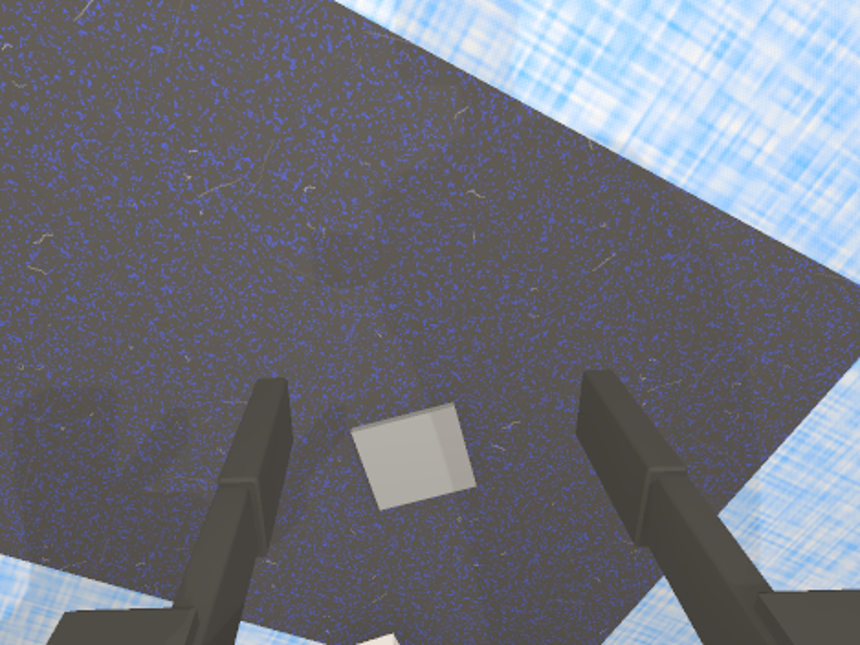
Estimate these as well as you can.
sideways move to the spot at (316,110): Left by 3.4 centimeters.
finger-to-tile at (415,457) gap: 15.1 centimeters.
three-part gripper move to the spot at (584,204): Right by 6.9 centimeters, up by 1.6 centimeters and forward by 11.3 centimeters.
tool tip to the spot at (316,110) along axis: 10.8 centimeters.
